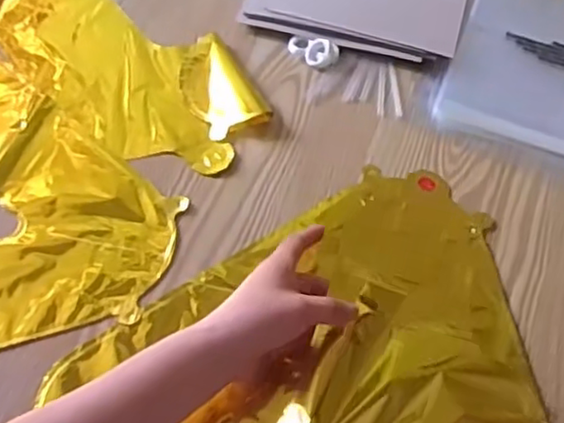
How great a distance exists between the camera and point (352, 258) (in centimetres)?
54.5

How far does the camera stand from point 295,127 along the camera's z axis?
63.3 cm

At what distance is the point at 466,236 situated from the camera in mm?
573

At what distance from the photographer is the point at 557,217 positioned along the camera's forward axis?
0.589 m

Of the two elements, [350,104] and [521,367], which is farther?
[350,104]

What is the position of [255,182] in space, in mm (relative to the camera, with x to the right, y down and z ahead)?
(-24, -26, 598)

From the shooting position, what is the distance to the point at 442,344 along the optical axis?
0.508 meters

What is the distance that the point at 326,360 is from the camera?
0.468m

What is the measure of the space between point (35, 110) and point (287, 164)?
24.1 cm

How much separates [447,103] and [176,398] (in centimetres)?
39.6

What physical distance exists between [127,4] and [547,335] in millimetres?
528

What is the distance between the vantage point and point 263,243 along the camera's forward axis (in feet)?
1.841

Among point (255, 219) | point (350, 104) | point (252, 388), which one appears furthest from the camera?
point (350, 104)

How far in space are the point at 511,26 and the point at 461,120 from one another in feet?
0.457

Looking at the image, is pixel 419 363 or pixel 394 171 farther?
pixel 394 171

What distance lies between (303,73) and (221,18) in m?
0.115

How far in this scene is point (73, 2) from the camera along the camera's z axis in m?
0.716

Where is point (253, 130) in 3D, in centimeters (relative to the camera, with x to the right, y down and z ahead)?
(-2.7, -7.5, 62.6)

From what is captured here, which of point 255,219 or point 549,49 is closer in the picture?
point 255,219

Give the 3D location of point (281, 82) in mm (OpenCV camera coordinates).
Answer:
(0, -128, 661)

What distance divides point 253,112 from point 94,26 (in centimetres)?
20.9

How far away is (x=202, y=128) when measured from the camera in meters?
0.623

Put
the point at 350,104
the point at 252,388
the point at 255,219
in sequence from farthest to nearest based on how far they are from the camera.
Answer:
the point at 350,104 > the point at 255,219 > the point at 252,388
